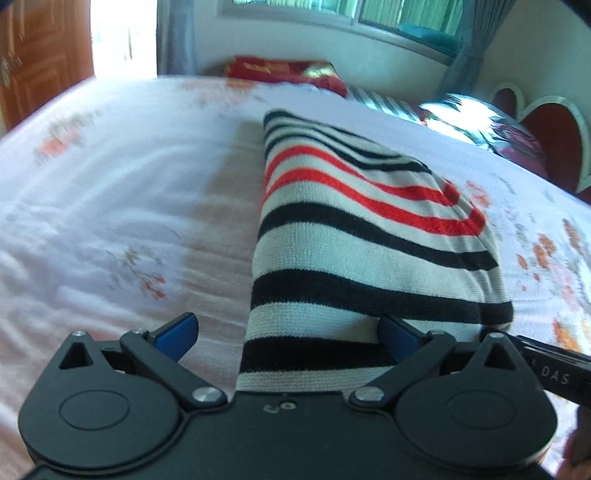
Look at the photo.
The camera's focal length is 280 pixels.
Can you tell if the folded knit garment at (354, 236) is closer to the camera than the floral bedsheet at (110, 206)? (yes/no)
yes
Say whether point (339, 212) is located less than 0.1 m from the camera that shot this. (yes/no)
no
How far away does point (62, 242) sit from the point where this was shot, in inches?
6.5 in
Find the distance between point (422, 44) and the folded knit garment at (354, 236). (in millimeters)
2001 mm
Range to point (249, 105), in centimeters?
37.4 cm
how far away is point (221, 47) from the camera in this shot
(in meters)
1.352 m
